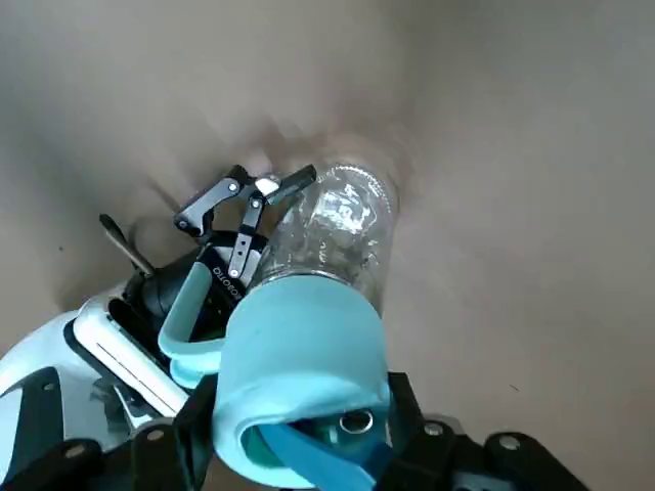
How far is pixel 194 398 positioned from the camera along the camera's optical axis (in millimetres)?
128

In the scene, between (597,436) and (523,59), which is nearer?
(523,59)

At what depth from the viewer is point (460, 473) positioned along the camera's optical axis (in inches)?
3.68

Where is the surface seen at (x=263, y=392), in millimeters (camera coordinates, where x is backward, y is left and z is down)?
(-119, 20, 44)

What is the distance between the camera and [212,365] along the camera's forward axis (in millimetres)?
158

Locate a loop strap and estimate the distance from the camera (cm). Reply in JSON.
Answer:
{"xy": [298, 359], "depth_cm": 12.1}

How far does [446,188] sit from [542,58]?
0.102 metres

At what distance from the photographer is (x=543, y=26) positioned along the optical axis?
0.808ft

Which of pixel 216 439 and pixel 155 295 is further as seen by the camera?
pixel 155 295

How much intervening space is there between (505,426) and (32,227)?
0.494m

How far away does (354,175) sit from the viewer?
288 mm

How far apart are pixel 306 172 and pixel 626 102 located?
0.214 meters

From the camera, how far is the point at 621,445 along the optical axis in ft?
1.211

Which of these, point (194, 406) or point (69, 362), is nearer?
point (194, 406)

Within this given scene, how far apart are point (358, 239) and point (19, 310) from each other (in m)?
0.414

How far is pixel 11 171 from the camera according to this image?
353mm

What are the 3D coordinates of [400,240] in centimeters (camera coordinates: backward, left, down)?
(-32.1, -5.8, -0.5)

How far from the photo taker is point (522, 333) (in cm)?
33.8
